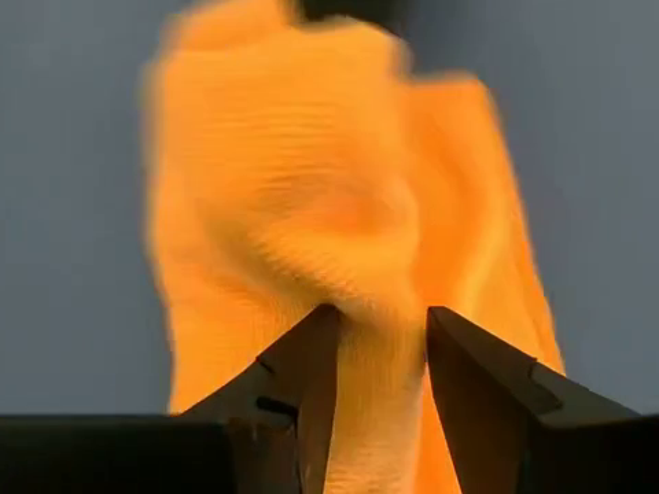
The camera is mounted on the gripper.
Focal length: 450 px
The scene depth at the spot at pixel column 412, row 321 is 105 mm.
Of the spot at pixel column 25, row 232 and the spot at pixel column 466, row 65, the shallower in depth is the spot at pixel column 25, row 232.
The distance between the lens and the spot at pixel column 25, row 268 is 158 mm.
